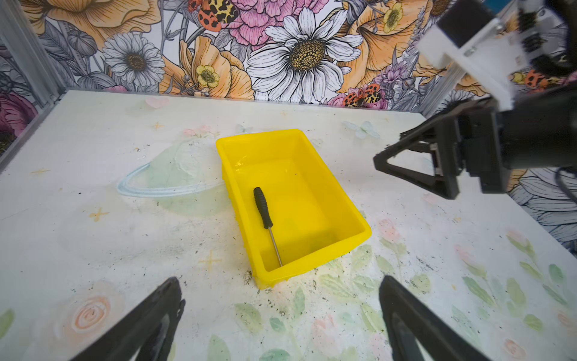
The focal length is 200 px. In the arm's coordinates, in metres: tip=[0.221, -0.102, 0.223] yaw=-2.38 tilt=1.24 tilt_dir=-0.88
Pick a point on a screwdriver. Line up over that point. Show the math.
Screwdriver: at (259, 196)
Where the gripper would land: (245, 349)
Offset right in the image ≈ 0.000 m
Offset up in the image ≈ 0.196 m
Image right, in the arm's axes = (cos(yaw), sin(yaw)) = (cos(-2.38), sin(-2.38)) = (-0.724, -0.690)
Image up, in the arm's axes = (-sin(yaw), cos(yaw)) = (0.690, -0.724)
Move = offset right × image right + offset up × image up = 0.000 × (-0.724, -0.690) + 0.196 × (0.690, -0.724) = (0.135, -0.142) m
New position = tip + move = (0.221, -0.102) + (0.135, -0.142) = (0.356, -0.244) m
Distance to move = √(0.135² + (-0.142)²) = 0.196 m
Already lined up (within 0.02 m)? 0.196 ≥ 0.02, so no
